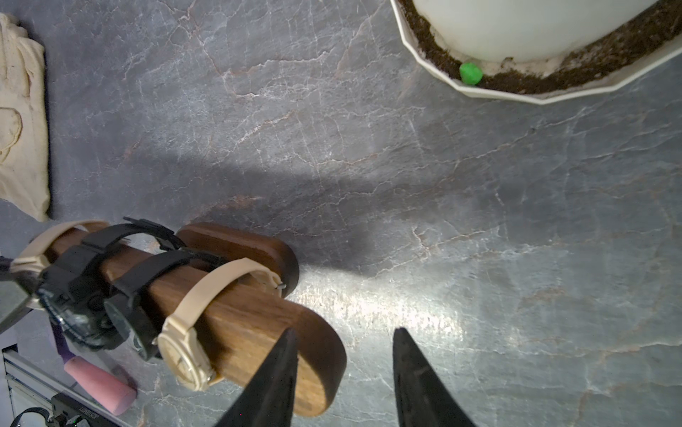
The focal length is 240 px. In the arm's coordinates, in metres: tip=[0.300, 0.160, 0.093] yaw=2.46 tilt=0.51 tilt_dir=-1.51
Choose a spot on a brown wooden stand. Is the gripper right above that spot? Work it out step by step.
Brown wooden stand: at (247, 316)
Spot straight below the gripper: (385, 272)
Error right in the image ≈ -0.050 m
Error up in the image ≈ 0.001 m
Image right, in the arm's axes = (cos(yaw), sin(yaw)) = (cos(2.46), sin(2.46)) = (-0.777, 0.630)
Image up, in the arm's axes = (-sin(yaw), cos(yaw)) = (-0.630, -0.777)
Move = error right · image right + error up · image up = -0.050 · (-0.777, 0.630) + 0.001 · (-0.630, -0.777) = (0.038, -0.032) m
Target = tip + move = (0.300, 0.160) + (0.038, -0.032) = (0.338, 0.128) m
Length of the move = √(0.038² + (-0.032)²) = 0.050 m
Lined up (within 0.02 m)? 0.050 ≥ 0.02, so no
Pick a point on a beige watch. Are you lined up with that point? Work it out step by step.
Beige watch: at (183, 353)
Spot straight below the gripper: (385, 272)
Error right in the image ≈ -0.080 m
Error up in the image ≈ -0.019 m
Image right, in the arm's axes = (cos(yaw), sin(yaw)) = (cos(2.46), sin(2.46)) = (-0.777, 0.630)
Image up, in the arm's axes = (-sin(yaw), cos(yaw)) = (-0.630, -0.777)
Move = error right · image right + error up · image up = -0.080 · (-0.777, 0.630) + (-0.019) · (-0.630, -0.777) = (0.074, -0.036) m
Target = tip + move = (0.300, 0.160) + (0.074, -0.036) = (0.374, 0.124) m
Length of the move = √(0.074² + (-0.036)²) = 0.082 m
Lined up (within 0.02 m)? 0.082 ≥ 0.02, so no
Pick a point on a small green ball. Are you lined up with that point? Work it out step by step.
Small green ball: at (470, 72)
Spot straight below the gripper: (385, 272)
Error right in the image ≈ 0.046 m
Error up in the image ≈ 0.118 m
Image right, in the arm's axes = (cos(yaw), sin(yaw)) = (cos(2.46), sin(2.46)) = (-0.777, 0.630)
Image up, in the arm's axes = (-sin(yaw), cos(yaw)) = (-0.630, -0.777)
Move = error right · image right + error up · image up = 0.046 · (-0.777, 0.630) + 0.118 · (-0.630, -0.777) = (-0.110, -0.063) m
Target = tip + move = (0.300, 0.160) + (-0.110, -0.063) = (0.190, 0.097) m
Length of the move = √((-0.110)² + (-0.063)²) = 0.127 m
Lined up (within 0.02 m)? 0.127 ≥ 0.02, so no
